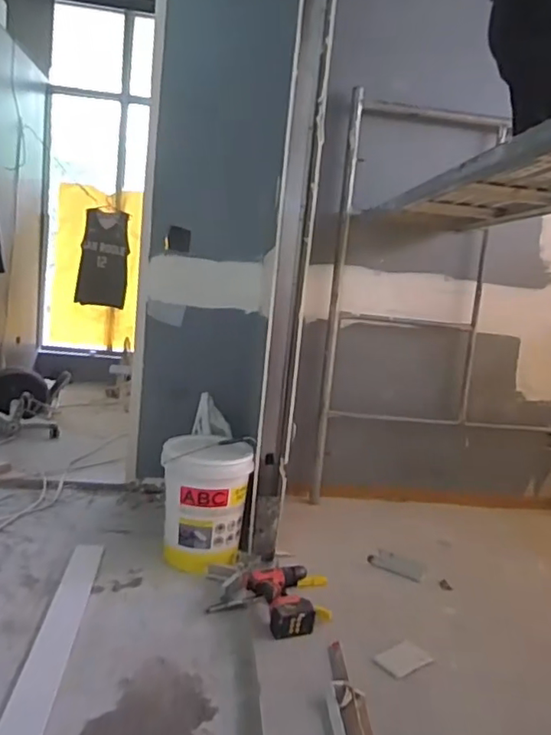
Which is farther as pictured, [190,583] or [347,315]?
[347,315]

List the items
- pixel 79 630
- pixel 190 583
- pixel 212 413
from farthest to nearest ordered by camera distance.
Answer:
pixel 212 413
pixel 190 583
pixel 79 630

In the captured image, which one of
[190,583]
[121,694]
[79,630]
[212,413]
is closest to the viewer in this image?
[121,694]

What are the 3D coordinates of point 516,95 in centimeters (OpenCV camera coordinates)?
(68.1, -77.0, 158.8)

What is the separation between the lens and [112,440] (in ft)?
9.13

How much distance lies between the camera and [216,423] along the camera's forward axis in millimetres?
2113

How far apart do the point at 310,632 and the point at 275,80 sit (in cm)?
188.4

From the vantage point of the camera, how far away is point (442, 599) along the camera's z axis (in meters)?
1.63

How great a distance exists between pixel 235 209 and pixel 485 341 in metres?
1.17

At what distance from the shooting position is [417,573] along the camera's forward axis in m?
1.79

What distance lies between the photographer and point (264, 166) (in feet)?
7.17

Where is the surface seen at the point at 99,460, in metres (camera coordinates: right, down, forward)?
(-0.822, 0.435, 2.627)

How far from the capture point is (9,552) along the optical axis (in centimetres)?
177.1

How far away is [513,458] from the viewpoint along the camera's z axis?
2.34 meters

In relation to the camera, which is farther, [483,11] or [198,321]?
[198,321]

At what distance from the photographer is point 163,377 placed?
229.2cm

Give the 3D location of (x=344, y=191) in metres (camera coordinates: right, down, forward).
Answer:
(0.270, -0.689, 2.191)

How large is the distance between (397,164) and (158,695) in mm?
1926

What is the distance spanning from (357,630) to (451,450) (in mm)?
1069

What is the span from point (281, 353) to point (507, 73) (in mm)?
1056

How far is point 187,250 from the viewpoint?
2.27 metres

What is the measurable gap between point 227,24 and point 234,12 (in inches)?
1.91

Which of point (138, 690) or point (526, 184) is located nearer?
point (138, 690)
